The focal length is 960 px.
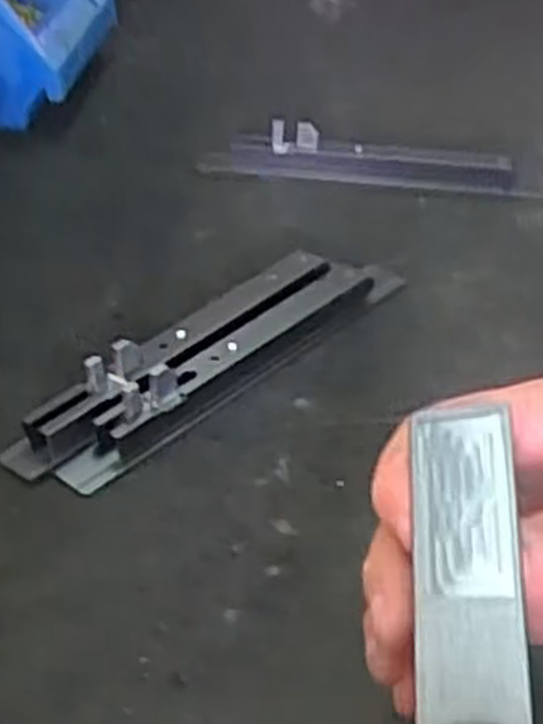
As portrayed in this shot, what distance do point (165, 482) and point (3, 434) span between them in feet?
0.26

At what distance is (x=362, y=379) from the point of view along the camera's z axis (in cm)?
45.9

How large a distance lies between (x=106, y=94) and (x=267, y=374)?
12.66 inches

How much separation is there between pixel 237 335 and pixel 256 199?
16.4cm

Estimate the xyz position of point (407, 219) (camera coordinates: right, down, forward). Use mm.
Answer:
(78, -79, 579)

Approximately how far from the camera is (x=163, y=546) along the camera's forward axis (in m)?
0.37

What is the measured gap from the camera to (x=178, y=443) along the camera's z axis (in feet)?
1.38

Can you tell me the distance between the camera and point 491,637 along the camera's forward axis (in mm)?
220

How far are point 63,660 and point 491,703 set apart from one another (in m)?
0.17

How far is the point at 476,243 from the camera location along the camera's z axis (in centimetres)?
55.9

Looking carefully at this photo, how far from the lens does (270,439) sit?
0.42 metres

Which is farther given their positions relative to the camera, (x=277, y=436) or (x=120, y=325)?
(x=120, y=325)

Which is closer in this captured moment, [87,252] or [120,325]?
[120,325]

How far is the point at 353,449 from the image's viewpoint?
1.352 feet

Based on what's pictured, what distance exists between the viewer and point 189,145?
25.82 inches

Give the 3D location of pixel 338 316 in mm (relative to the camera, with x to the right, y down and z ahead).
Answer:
(33, -21, 490)

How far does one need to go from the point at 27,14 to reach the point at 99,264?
279 millimetres

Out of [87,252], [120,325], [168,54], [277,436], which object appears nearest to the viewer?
[277,436]

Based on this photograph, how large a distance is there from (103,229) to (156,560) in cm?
26.1

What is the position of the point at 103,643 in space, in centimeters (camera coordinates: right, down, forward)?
(-6.1, 10.2, 33.5)

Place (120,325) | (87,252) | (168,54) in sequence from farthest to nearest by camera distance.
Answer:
(168,54), (87,252), (120,325)

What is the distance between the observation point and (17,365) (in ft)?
1.55
